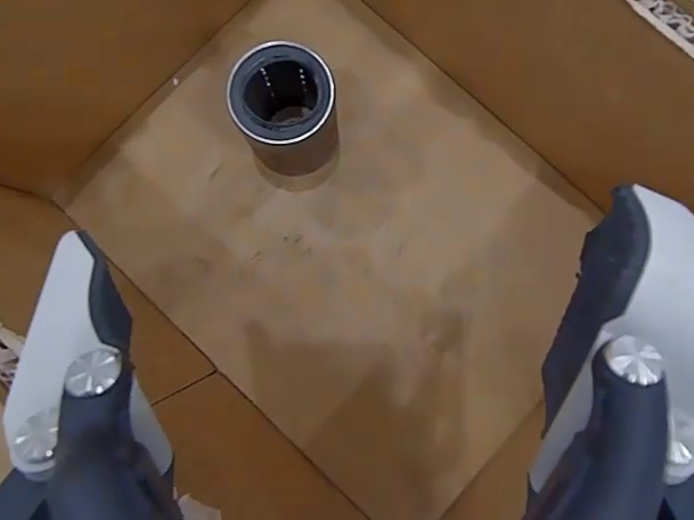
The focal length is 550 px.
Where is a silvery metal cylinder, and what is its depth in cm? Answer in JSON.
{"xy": [283, 91], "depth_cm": 28.0}
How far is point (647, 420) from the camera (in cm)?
7.6
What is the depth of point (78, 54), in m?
0.250
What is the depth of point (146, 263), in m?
0.308
